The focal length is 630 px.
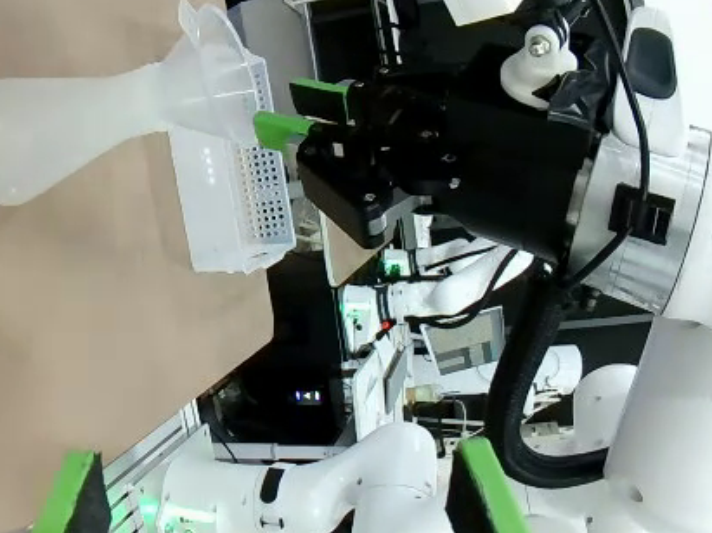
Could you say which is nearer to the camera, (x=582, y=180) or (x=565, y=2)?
(x=565, y=2)

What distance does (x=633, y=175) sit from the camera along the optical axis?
0.760 feet

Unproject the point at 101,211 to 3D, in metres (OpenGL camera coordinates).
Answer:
(-0.249, 0.055, -0.580)

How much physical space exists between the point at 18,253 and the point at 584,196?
42.5 cm

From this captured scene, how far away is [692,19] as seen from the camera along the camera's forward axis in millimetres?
3546

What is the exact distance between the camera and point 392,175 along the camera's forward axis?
28.7 cm

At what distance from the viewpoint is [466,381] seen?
288.6 cm

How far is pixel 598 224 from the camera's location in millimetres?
244

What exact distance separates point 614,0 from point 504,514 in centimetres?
508.9

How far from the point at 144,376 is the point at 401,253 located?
2.102m

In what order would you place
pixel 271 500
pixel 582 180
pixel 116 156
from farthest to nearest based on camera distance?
pixel 271 500 → pixel 116 156 → pixel 582 180

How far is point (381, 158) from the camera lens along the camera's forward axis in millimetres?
289

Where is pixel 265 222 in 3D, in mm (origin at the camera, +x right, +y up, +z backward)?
(-134, 66, -930)

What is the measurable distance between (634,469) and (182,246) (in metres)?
0.590

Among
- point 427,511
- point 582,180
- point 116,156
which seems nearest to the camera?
point 582,180

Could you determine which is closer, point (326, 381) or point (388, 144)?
point (388, 144)

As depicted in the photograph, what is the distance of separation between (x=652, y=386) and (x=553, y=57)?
163 millimetres

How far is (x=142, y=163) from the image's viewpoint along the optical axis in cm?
66.8

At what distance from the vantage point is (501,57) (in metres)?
0.258

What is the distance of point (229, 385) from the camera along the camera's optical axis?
2585 millimetres

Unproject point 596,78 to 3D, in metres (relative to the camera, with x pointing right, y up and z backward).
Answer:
(0.099, 0.076, -0.235)

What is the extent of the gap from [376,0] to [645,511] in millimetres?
4516

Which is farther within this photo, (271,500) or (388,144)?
(271,500)
